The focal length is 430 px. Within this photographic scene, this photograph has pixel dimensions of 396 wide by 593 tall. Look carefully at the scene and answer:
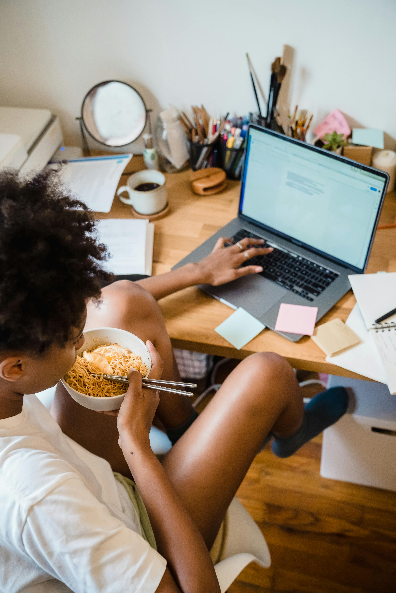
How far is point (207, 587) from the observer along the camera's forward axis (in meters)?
0.62

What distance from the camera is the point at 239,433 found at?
2.61ft

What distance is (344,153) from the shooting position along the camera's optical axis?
122cm

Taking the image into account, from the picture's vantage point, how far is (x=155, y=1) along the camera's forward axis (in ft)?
3.85

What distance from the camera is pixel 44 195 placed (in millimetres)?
589

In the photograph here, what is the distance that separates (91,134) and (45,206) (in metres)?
0.98

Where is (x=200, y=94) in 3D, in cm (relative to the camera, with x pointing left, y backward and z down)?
(-1, -134, -64)

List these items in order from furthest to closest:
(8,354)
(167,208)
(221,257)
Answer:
(167,208) → (221,257) → (8,354)

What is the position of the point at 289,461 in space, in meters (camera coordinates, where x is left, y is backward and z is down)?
(-0.30, -1.38, 0.54)

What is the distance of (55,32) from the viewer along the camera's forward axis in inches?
50.6

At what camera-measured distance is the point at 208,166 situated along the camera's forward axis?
138 cm

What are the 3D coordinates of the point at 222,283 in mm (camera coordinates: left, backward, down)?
(-59, -1037, -30)

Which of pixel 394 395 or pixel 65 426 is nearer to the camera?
pixel 65 426

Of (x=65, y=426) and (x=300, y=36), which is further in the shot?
(x=300, y=36)

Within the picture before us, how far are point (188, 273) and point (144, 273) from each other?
0.45 feet

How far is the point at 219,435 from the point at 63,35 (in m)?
1.24

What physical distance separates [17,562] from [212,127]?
118 cm

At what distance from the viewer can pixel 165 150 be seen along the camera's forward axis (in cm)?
137

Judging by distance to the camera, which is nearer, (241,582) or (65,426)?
(65,426)

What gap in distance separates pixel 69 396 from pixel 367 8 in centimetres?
114

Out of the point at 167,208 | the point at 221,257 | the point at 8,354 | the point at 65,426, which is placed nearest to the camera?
the point at 8,354

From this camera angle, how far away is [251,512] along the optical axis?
4.23ft

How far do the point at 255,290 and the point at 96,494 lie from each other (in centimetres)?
57
